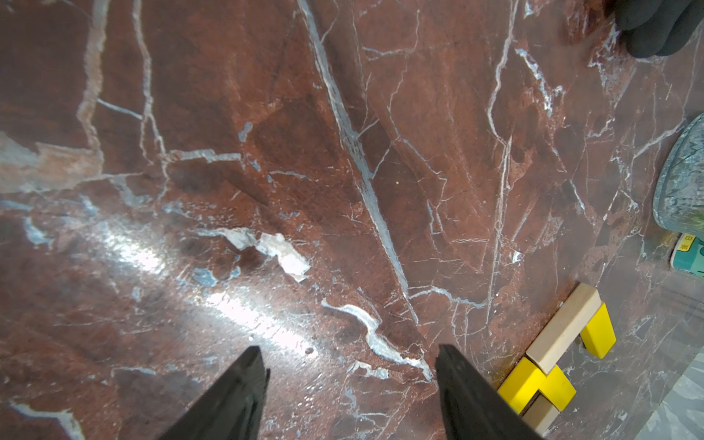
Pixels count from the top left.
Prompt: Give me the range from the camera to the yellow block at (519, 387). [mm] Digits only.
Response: 238

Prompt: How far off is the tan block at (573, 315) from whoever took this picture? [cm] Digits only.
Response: 24.1

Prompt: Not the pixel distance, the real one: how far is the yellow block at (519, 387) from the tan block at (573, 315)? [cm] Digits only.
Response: 8.4

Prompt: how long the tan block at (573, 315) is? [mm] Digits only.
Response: 92

